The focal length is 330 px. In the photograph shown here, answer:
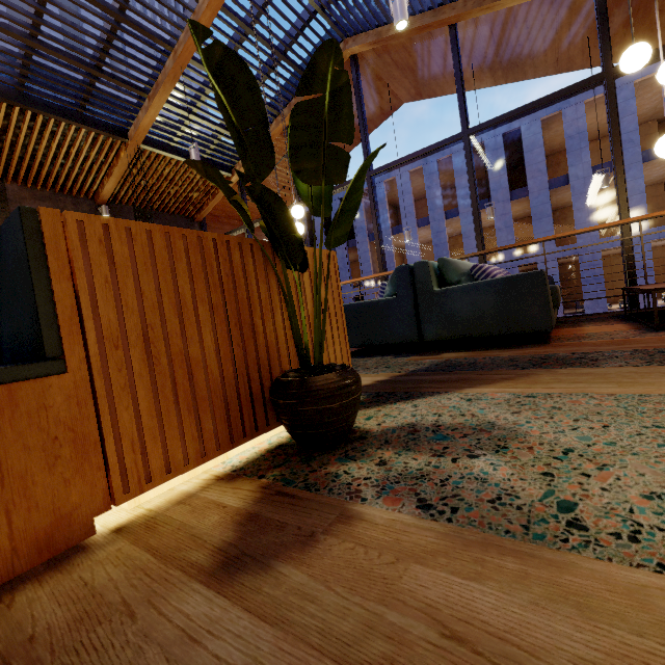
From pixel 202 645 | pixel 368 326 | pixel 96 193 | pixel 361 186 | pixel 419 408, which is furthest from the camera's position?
pixel 96 193

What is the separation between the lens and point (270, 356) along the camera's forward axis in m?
1.34

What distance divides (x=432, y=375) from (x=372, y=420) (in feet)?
2.76

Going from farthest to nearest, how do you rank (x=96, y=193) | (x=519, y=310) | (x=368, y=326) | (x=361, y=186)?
1. (x=96, y=193)
2. (x=368, y=326)
3. (x=519, y=310)
4. (x=361, y=186)

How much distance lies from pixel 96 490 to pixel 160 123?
8.51m

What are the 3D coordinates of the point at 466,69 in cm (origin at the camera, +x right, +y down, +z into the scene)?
(306, -604, 762)

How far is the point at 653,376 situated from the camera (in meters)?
1.42

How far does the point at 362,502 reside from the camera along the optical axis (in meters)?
0.78

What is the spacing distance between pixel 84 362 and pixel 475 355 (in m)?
2.45

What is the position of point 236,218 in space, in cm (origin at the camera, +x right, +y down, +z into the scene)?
(-338, -400, 1169)

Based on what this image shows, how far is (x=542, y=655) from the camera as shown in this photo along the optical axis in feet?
1.32

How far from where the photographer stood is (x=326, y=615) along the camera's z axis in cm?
50

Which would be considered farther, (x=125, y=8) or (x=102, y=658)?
(x=125, y=8)

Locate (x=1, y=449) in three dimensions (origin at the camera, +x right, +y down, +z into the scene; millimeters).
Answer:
(-693, 245, 696)

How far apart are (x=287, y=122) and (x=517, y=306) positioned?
774 centimetres

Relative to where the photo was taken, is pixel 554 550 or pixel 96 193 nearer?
pixel 554 550

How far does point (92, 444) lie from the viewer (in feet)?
2.71

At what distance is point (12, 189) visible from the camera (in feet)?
22.9

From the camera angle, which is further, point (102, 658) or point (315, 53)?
point (315, 53)

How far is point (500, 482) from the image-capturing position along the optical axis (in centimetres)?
78

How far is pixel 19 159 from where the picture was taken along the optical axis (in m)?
6.73

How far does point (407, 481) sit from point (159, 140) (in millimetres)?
9197

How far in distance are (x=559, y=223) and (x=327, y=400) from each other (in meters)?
30.2
